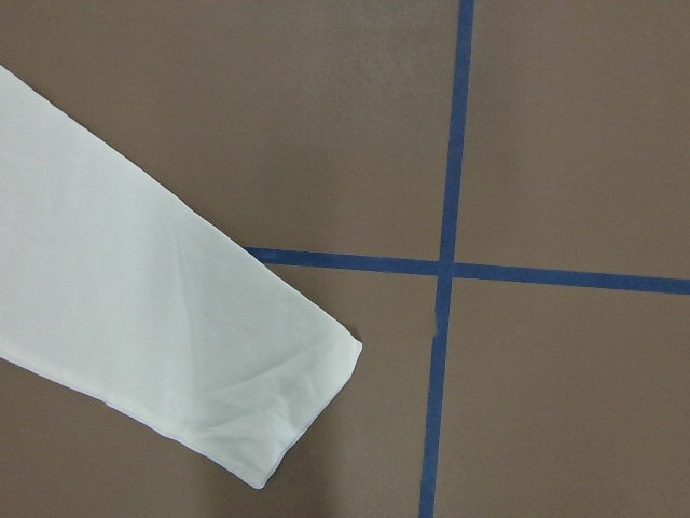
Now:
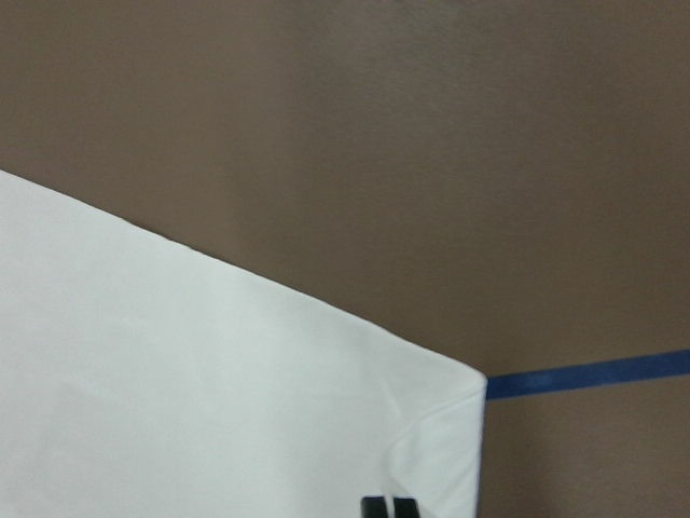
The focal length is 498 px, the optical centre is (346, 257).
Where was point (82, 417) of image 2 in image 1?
out of view
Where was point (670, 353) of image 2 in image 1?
[347, 256]
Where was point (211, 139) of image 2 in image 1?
[103, 48]
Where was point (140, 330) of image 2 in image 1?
[17, 165]
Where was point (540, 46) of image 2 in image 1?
[324, 55]
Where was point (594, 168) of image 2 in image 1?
[335, 138]
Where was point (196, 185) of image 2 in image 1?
[85, 75]
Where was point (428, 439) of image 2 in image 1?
[194, 277]
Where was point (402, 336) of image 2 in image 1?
[196, 211]
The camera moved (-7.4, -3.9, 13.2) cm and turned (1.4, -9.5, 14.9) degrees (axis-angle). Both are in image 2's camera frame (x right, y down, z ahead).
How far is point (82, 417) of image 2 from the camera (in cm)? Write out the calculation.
In image 1: out of view, so can't triangulate
Depth by eye ≈ 26.0 cm
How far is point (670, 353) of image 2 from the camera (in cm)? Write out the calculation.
In image 1: (347, 256)
Lens distortion: small
Corrected for the turn = (347, 256) rotated by (-1.4, 9.5, -14.9) degrees = (431, 257)
Parallax in x = 431 - 670 = -239 px
Pixels from centre = 431 - 346 = 85 px
Depth = (focal length × move right - pixels from centre × move ahead) / parallax = (498 × (-7.4) - 85 × 13.2) / (-239) = (-3685.2 - 1122) / (-239) = -4807.2 / (-239) = 20.1 cm
